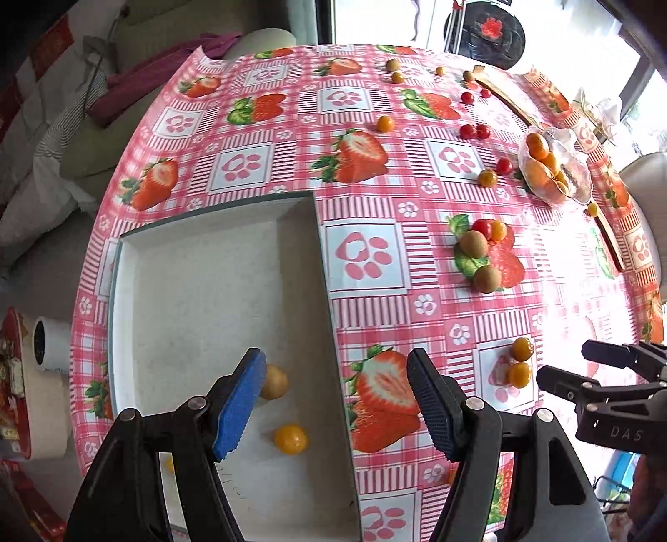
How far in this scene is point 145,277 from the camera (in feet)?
0.71

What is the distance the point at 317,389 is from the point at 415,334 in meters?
0.09

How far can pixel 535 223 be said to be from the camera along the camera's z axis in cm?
23.2

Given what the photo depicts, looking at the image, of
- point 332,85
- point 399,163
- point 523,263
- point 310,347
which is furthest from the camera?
point 332,85

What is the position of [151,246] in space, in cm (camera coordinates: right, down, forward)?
(-19.5, -4.0, 22.0)

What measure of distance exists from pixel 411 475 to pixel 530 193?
0.34 m

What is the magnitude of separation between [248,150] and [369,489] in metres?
0.37

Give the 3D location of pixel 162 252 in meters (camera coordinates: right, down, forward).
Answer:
(-0.180, -0.033, 0.222)

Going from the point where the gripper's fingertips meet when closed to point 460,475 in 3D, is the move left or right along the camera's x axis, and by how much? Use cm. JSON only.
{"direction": "right", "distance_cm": 3.1}

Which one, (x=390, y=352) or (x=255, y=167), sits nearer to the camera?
(x=390, y=352)

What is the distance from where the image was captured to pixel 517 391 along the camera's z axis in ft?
0.59

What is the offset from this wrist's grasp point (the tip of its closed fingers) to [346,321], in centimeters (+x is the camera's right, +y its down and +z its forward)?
(0.8, -0.5, 7.5)

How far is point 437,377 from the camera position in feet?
0.28

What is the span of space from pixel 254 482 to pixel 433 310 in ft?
0.70

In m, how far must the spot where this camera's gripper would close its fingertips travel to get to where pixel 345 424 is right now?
0.06

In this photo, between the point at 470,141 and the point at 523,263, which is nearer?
the point at 523,263

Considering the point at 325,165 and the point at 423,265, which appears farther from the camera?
the point at 325,165

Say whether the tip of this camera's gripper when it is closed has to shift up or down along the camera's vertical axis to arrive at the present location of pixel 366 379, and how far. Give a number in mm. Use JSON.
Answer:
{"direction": "down", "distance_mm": 40}

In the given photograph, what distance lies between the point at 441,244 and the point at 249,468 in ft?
0.86

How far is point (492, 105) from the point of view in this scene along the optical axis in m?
0.30

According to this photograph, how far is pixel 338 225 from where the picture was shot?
23.1cm

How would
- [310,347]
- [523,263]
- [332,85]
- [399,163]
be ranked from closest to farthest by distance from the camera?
[310,347] → [523,263] → [399,163] → [332,85]

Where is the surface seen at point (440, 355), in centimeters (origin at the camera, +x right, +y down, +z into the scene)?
(8.7, 5.9, 19.6)

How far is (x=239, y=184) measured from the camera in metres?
0.25

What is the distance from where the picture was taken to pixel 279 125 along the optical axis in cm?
27.8

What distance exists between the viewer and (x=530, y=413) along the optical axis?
17.3cm

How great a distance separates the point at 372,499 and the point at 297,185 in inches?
11.94
